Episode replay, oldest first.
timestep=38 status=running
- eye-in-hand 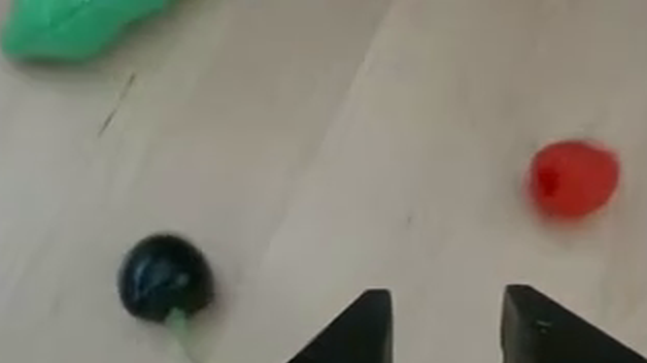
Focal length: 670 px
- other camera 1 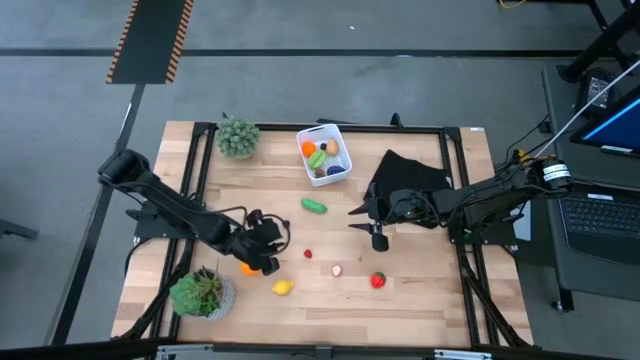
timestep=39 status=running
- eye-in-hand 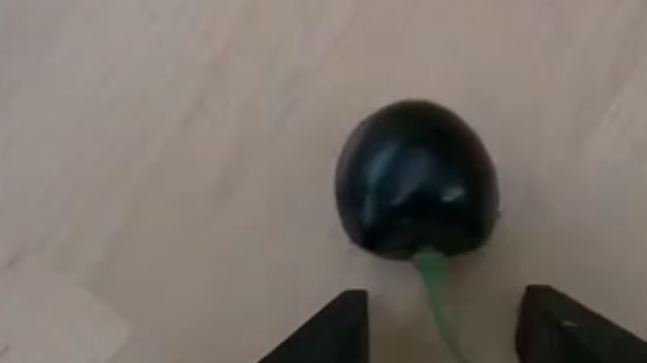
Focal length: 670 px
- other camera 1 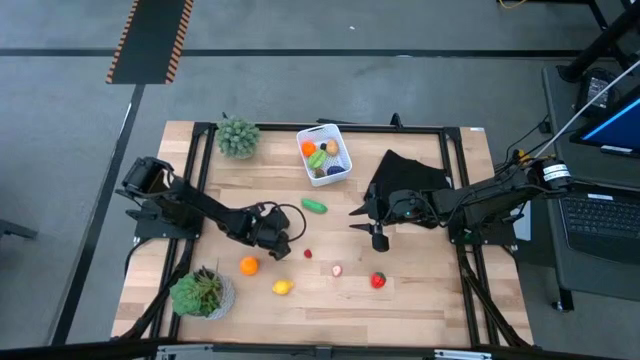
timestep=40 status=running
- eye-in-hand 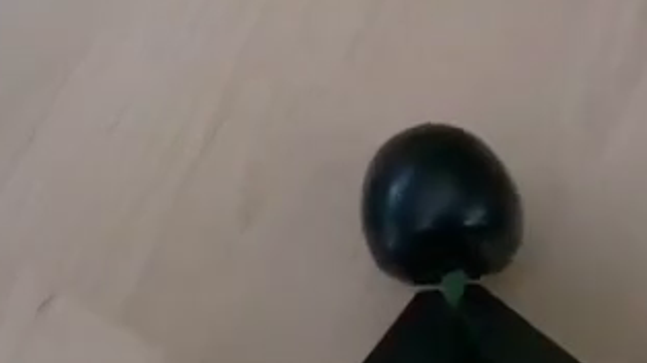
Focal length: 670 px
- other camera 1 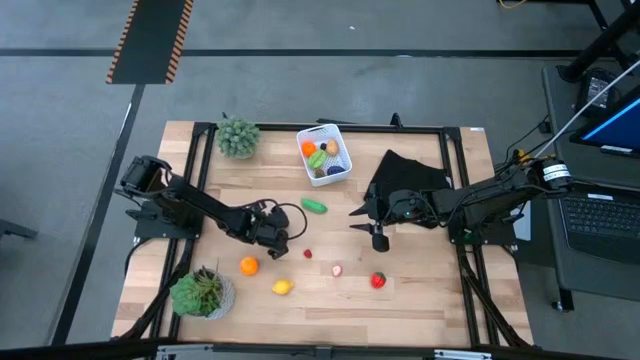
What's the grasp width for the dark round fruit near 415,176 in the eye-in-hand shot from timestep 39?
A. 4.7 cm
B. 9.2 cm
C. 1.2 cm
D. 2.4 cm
D
